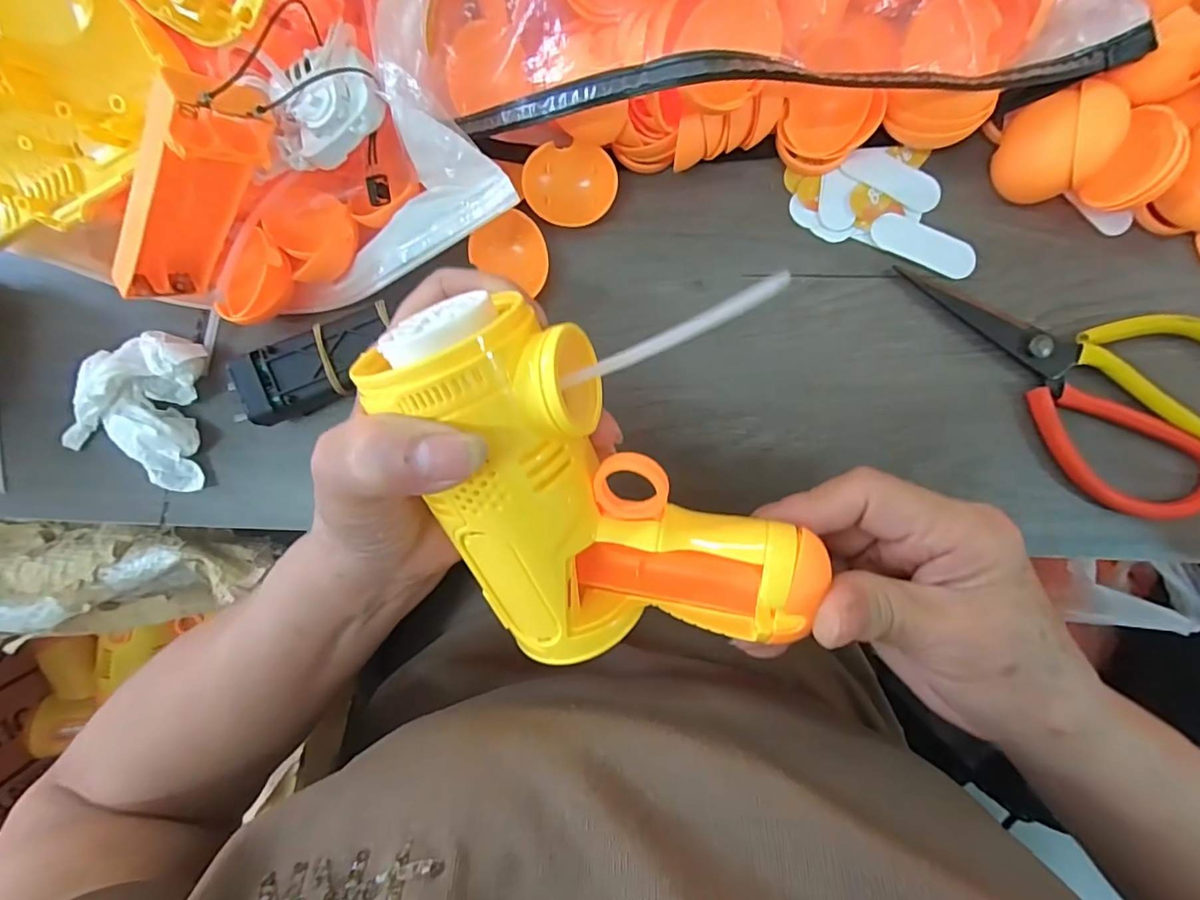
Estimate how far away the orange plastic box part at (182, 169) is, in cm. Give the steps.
Endpoints: (208, 78), (160, 296)
Physical size: about 9.3 cm
Apparent size = sqrt((208 - 160)^2 + (296 - 78)^2) = 223 px
Focal length: about 530 px
Depth = focal length * physical size / apparent size = 530 * 9.3 / 223 = 22.1 cm
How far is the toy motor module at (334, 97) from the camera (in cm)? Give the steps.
Endpoints: (276, 140), (372, 72)
Physical size: about 4.6 cm
Apparent size = sqrt((372 - 276)^2 + (140 - 72)^2) = 118 px
Depth = focal length * physical size / apparent size = 530 * 4.6 / 118 = 20.7 cm
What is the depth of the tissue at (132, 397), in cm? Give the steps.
Endpoints: (160, 330), (161, 488)
Physical size: about 7.7 cm
Apparent size = sqrt((161 - 160)^2 + (488 - 330)^2) = 158 px
Depth = focal length * physical size / apparent size = 530 * 7.7 / 158 = 25.8 cm
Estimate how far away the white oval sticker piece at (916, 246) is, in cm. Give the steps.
Endpoints: (872, 223), (975, 268)
Physical size: about 5.4 cm
Apparent size = sqrt((975 - 872)^2 + (268 - 223)^2) = 112 px
Depth = focal length * physical size / apparent size = 530 * 5.4 / 112 = 25.6 cm
